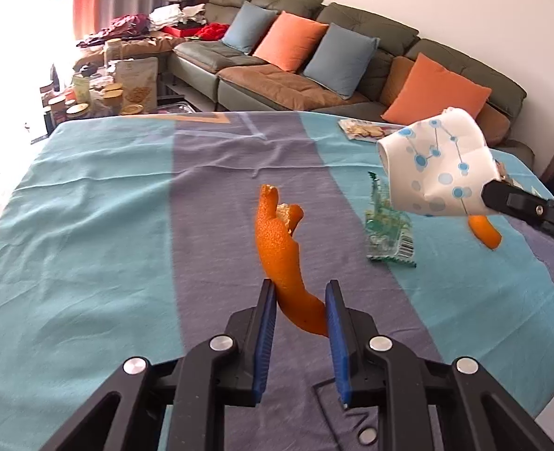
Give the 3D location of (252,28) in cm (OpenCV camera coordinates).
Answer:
(-21.3, -144.2, 175.7)

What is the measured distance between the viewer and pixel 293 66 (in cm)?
162.0

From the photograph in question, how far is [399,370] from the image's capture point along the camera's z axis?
6.5cm

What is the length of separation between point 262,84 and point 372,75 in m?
0.62

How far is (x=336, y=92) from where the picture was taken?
1437 mm

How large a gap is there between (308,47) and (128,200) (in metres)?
1.72

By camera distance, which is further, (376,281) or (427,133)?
(376,281)

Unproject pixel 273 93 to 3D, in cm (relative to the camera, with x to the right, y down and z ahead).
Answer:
(-2.3, -65.1, 132.1)

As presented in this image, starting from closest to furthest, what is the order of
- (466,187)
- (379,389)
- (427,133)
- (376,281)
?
(379,389), (466,187), (427,133), (376,281)

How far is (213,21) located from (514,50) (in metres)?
2.48

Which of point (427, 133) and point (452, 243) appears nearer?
point (427, 133)

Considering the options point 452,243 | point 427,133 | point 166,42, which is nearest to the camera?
point 427,133

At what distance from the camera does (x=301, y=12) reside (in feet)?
5.45

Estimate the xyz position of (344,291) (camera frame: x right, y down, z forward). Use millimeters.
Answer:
(49, 49, 206)

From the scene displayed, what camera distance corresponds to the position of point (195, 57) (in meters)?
1.70

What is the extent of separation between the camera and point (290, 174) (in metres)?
0.29

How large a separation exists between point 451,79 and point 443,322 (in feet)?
4.31

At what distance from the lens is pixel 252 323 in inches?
3.65

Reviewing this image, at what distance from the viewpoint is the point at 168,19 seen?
2095 mm

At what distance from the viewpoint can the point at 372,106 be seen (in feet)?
4.59

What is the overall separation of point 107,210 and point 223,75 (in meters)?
1.59

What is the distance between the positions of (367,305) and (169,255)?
0.492ft

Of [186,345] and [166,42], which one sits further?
[166,42]
